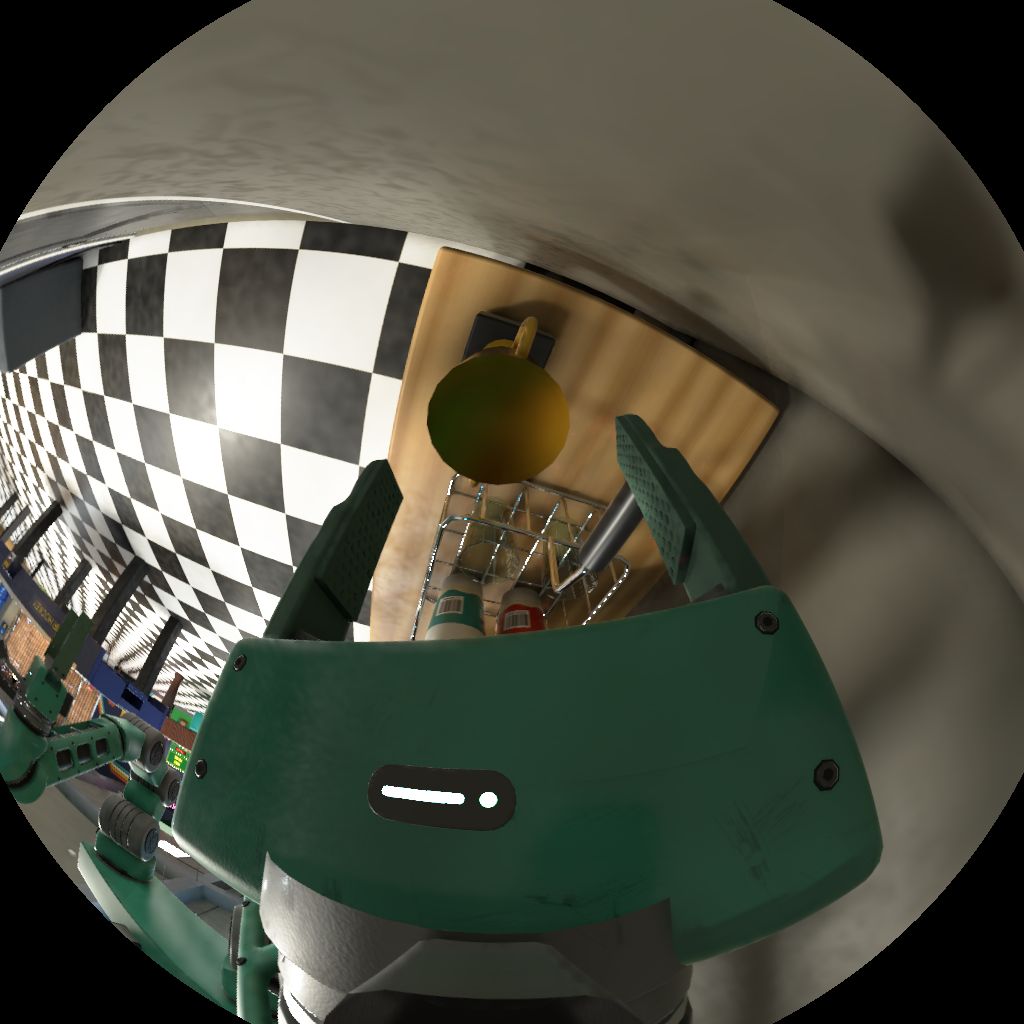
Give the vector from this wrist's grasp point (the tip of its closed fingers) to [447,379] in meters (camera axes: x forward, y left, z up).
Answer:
(0.008, 0.026, 0.039)

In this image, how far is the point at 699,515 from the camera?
76mm

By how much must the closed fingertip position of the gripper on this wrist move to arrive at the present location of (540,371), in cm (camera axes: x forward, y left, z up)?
(0.6, -1.7, 4.1)

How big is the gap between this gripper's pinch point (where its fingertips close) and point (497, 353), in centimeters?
4.9

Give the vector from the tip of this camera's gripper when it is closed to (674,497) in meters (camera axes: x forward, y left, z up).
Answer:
(-0.059, -0.048, -0.019)

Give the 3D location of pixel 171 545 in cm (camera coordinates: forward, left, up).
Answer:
(108.1, 163.2, -16.1)

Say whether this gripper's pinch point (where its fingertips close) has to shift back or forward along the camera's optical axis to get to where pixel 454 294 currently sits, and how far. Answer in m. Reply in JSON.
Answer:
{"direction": "forward", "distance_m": 0.121}

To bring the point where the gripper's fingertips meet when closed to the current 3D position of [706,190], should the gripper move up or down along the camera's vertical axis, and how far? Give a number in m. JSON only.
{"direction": "up", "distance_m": 0.076}

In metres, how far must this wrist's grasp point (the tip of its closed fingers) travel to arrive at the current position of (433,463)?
0.245

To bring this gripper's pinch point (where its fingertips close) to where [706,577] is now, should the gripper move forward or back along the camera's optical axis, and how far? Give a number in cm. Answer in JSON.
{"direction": "back", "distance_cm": 7.2}

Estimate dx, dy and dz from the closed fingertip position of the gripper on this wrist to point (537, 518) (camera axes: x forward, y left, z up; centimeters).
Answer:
(27.7, -3.5, -3.1)

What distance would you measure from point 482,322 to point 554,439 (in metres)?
0.150

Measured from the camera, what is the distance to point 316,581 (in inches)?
3.47

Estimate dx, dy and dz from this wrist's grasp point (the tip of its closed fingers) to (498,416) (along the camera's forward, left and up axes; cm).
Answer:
(2.0, 0.2, 2.3)

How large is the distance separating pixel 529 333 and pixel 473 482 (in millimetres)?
91

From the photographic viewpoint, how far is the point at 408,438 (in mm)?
354

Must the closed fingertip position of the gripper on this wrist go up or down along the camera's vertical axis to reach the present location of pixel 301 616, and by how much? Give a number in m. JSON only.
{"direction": "down", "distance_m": 0.052}

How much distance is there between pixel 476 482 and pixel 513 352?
3.05 inches

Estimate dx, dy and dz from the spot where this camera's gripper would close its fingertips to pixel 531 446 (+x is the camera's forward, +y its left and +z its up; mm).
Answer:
(30, -14, 10)

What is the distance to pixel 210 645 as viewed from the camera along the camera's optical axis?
1695mm
